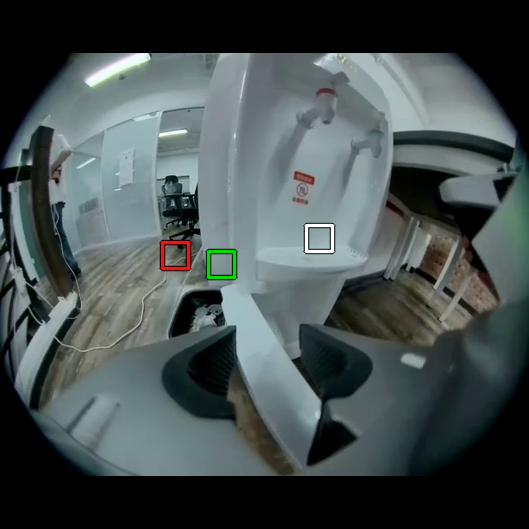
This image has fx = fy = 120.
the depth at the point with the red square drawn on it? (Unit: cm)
Maybe 109.0 cm.
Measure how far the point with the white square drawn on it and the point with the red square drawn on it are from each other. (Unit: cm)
134.2 cm or so.
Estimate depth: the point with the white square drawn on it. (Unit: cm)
Roughly 20.5 cm from the viewpoint.
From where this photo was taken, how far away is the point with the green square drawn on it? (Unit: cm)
It's about 42.2 cm away.
